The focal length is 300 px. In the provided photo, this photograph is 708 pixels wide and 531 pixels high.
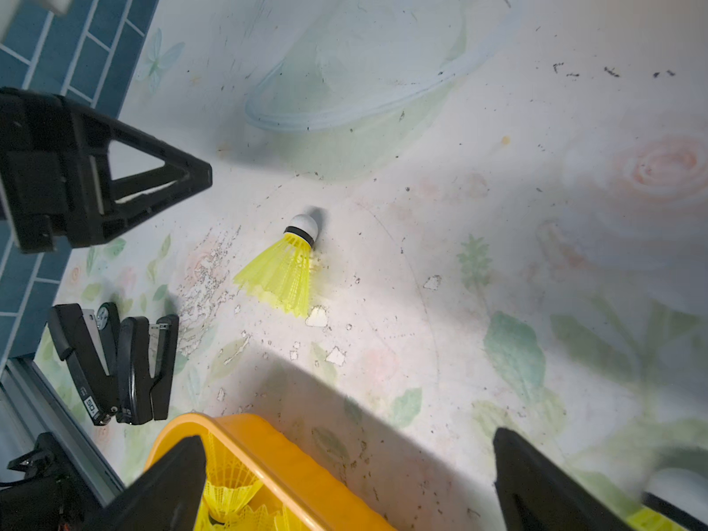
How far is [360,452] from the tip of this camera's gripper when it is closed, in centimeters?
14.7

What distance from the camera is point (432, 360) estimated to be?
0.211m

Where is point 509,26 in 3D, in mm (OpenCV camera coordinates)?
(116, -167, 235)

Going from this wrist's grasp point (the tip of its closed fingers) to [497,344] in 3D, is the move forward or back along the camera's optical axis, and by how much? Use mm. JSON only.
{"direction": "forward", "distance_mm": 103}

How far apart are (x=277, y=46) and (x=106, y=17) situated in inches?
15.78

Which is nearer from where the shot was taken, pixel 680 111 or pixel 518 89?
pixel 680 111

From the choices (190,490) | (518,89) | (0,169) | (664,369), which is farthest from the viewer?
(518,89)

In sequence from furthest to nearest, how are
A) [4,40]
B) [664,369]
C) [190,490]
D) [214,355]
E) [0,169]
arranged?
1. [4,40]
2. [214,355]
3. [664,369]
4. [0,169]
5. [190,490]

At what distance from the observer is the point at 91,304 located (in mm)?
416

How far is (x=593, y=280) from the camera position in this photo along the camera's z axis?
184 millimetres

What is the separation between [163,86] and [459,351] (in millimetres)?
523

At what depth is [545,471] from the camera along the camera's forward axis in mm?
74

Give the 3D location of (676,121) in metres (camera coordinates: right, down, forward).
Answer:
(0.185, -0.077, 0.183)

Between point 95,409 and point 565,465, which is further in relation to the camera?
point 95,409

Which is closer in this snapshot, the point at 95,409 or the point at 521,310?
the point at 521,310

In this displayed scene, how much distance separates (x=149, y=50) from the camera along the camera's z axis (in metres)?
0.479

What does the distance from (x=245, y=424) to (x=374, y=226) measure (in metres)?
0.179

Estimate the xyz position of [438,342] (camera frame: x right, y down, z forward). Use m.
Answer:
(0.059, 0.051, 0.212)

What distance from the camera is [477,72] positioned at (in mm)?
239

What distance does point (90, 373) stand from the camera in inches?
12.65

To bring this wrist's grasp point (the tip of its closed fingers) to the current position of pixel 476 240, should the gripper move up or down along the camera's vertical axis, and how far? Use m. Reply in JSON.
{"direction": "up", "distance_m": 0.070}

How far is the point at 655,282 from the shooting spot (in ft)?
0.565

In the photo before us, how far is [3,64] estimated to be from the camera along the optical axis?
418 millimetres

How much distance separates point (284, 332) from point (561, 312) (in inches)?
8.15

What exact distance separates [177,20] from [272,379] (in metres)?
0.527

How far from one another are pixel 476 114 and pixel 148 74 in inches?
20.22

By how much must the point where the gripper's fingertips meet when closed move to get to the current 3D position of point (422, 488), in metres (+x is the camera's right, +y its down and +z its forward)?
(0.049, 0.086, 0.104)
